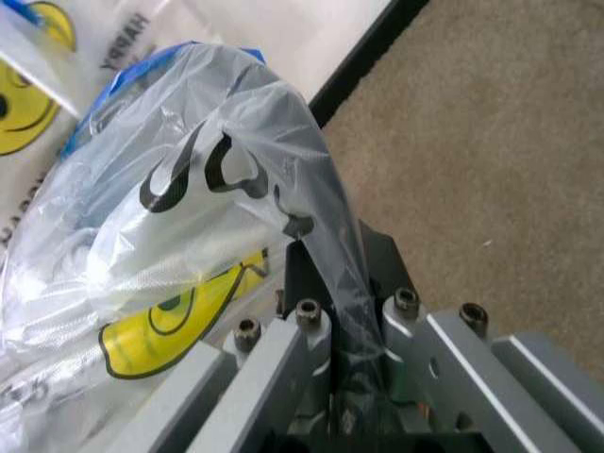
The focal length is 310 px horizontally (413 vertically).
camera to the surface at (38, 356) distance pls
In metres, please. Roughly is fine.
0.13 metres.
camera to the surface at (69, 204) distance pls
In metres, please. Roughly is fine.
0.14 metres.
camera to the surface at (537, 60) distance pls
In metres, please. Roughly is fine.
0.38 metres.
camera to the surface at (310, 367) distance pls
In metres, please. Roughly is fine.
0.08 metres.
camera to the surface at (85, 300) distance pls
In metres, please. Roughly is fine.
0.12 metres.
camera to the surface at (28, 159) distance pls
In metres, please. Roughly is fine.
0.32 metres.
